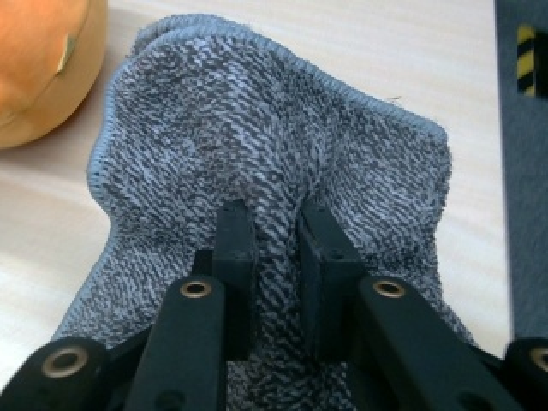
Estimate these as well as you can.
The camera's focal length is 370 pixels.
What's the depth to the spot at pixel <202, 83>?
Roughly 4.0 in.
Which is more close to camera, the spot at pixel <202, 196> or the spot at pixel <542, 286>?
The spot at pixel <202, 196>.
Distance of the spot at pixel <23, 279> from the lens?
Roughly 6.6 in.
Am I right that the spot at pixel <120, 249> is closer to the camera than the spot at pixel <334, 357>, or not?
No.
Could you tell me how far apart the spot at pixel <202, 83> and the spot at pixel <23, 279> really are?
Roughly 5.4 in.
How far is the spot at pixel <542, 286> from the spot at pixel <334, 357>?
Roughly 41.8 in.
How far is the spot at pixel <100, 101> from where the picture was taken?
Roughly 8.8 in.
